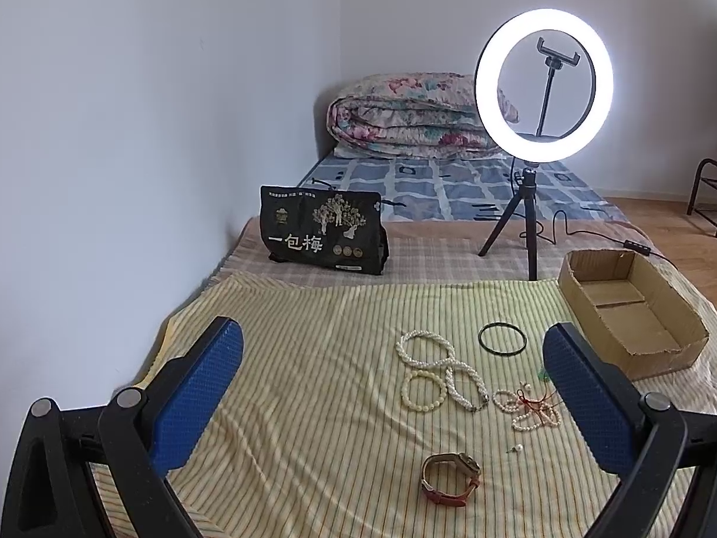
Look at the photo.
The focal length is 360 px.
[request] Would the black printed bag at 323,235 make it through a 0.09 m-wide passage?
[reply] no
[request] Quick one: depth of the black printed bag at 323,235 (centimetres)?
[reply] 63.9 cm.
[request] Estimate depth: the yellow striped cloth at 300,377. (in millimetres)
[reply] It's roughly 419 mm from the lens.
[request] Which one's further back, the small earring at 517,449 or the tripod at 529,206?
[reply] The tripod is the farther one.
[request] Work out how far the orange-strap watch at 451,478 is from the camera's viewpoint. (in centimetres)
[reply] It's roughly 29.3 cm from the lens.
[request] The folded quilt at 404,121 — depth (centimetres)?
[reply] 136.1 cm, roughly.
